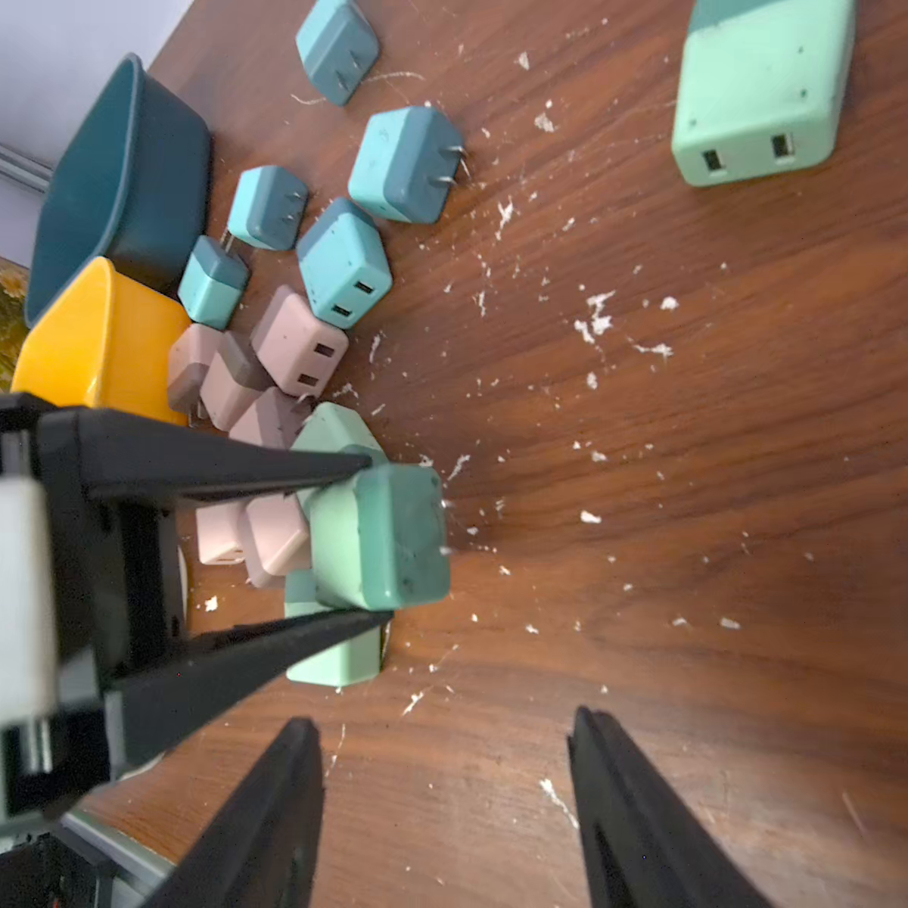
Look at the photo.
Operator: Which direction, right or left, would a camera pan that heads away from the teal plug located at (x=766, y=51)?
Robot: left
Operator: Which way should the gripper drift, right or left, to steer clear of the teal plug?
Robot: left
